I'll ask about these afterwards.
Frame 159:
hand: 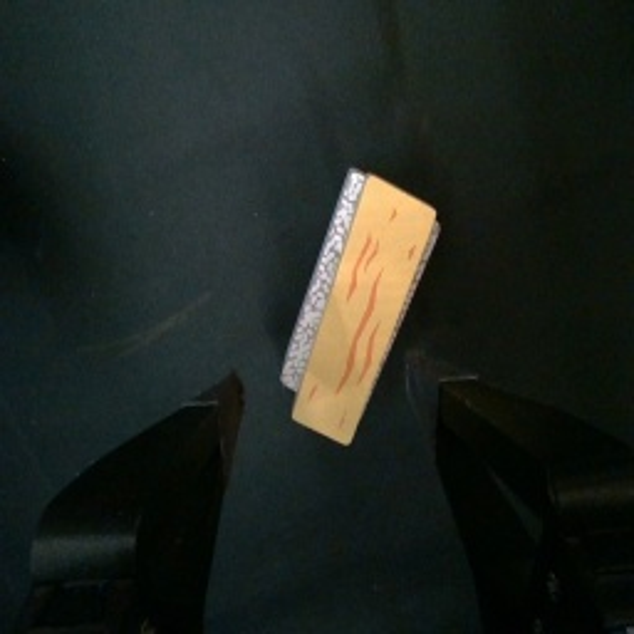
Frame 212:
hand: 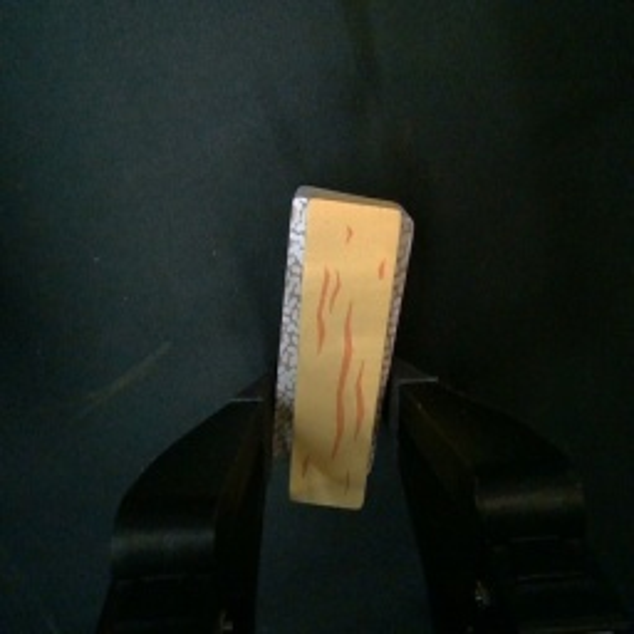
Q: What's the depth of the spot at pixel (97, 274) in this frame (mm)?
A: 145 mm.
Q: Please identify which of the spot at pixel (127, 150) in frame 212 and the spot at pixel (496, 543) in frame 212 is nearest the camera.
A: The spot at pixel (496, 543) in frame 212.
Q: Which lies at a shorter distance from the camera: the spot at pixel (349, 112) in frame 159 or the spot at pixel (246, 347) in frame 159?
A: The spot at pixel (349, 112) in frame 159.
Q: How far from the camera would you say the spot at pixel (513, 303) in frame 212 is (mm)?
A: 135 mm.
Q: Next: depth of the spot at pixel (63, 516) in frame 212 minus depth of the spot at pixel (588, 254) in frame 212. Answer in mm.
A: 51 mm.
